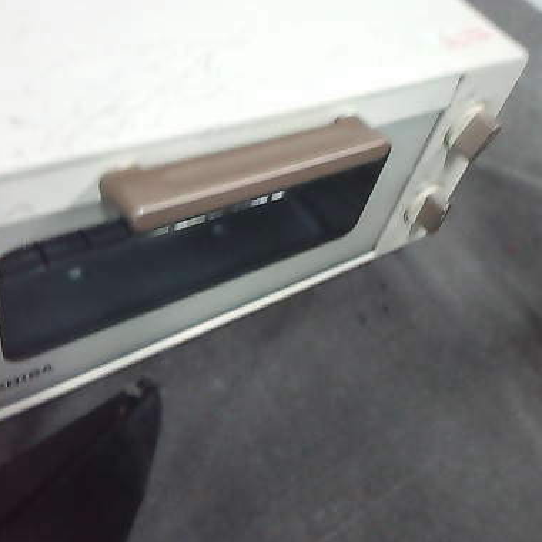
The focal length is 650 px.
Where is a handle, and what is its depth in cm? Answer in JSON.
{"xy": [250, 171], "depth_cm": 27.5}
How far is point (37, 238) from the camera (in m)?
0.259
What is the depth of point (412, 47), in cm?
36.6
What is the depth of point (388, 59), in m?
0.349
